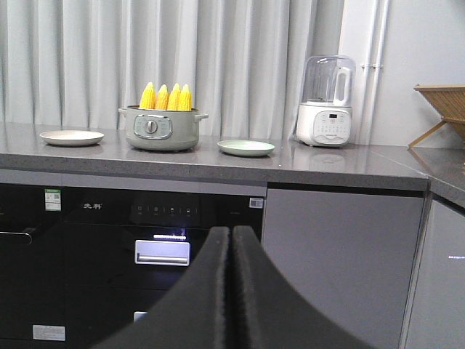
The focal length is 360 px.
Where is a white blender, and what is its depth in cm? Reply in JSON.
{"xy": [325, 109], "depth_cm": 137.9}
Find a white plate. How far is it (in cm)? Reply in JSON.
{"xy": [265, 148], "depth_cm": 120.6}
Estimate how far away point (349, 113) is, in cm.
139.6
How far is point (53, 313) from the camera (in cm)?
112.5
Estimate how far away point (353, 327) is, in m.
1.142
